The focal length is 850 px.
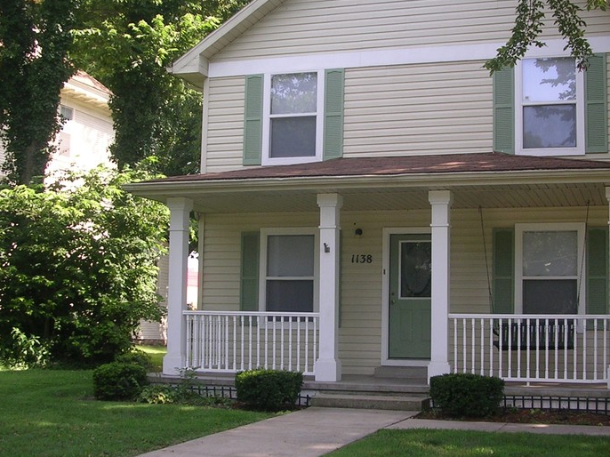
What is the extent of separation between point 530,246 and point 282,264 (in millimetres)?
3935

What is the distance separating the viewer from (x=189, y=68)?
14.4m

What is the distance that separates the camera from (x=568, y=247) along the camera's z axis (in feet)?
41.2

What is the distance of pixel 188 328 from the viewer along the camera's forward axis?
41.5 ft

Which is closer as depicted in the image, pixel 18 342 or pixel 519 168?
pixel 519 168

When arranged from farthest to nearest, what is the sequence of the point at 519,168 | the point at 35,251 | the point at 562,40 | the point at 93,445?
the point at 35,251, the point at 562,40, the point at 519,168, the point at 93,445

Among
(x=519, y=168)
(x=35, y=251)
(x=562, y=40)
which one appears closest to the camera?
(x=519, y=168)

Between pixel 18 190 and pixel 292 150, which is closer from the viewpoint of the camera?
pixel 292 150

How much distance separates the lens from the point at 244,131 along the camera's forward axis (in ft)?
46.5

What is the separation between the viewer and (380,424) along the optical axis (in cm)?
971

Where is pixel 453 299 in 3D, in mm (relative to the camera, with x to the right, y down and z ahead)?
(2242, 1070, 12870)

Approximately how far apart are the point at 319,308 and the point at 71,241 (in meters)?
6.48

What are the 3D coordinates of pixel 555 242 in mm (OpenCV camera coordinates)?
(3732, 206, 12647)

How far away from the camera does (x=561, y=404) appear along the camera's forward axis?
35.0 feet

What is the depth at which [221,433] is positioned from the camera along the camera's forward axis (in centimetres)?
928

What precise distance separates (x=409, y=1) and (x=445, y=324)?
551cm

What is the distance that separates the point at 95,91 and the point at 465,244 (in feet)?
51.0

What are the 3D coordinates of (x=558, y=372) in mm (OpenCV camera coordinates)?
(3685, 2097, 12308)

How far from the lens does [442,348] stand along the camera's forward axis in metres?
11.3

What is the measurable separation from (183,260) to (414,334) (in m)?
3.75

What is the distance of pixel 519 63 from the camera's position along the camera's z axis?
12990 millimetres

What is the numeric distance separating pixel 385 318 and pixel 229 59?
5127 millimetres

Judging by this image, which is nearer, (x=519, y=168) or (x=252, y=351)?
(x=519, y=168)
